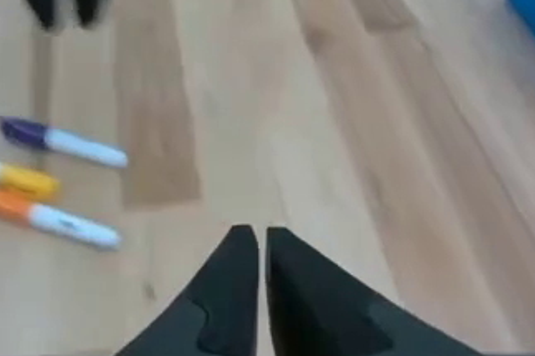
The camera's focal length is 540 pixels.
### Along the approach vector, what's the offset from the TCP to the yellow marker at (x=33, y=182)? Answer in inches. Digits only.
7.2

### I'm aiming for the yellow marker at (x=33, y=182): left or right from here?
left

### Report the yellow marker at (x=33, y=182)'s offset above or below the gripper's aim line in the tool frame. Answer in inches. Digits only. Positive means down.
2.7

